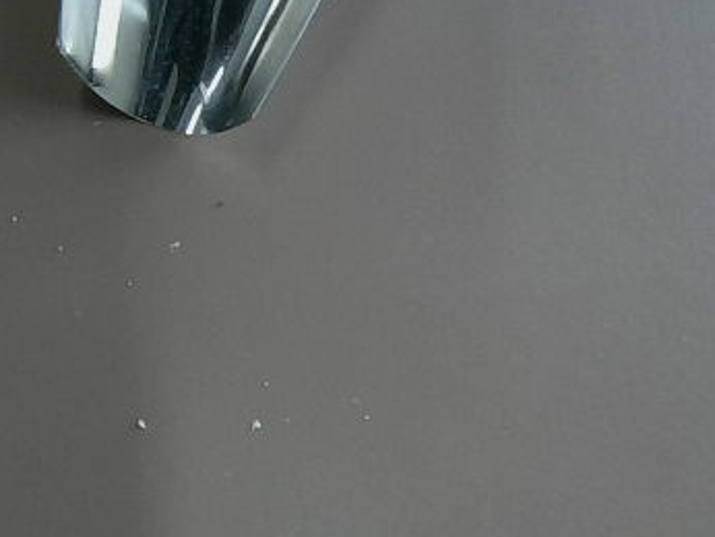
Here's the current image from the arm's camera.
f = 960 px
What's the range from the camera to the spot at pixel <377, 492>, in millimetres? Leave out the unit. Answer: 336
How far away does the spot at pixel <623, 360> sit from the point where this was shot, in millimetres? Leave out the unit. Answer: 337
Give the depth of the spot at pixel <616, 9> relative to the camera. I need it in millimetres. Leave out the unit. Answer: 330
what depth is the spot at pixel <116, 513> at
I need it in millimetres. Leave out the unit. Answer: 331
